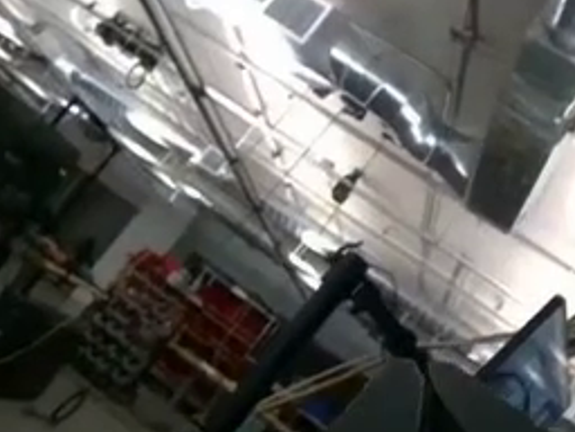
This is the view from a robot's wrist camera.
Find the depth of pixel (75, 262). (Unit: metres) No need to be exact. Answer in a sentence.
Pixel (75, 262) is at a depth of 4.60 metres.
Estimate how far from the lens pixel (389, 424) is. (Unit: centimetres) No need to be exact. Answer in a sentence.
Pixel (389, 424) has a depth from the camera of 8 centimetres.
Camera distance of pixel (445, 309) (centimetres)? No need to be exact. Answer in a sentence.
The distance from the camera to pixel (445, 309) is 472 centimetres.
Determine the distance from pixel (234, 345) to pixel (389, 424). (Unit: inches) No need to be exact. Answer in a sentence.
Pixel (234, 345) and pixel (389, 424) sit about 179 inches from each other.
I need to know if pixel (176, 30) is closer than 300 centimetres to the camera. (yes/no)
No.
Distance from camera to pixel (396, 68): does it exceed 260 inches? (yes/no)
No.
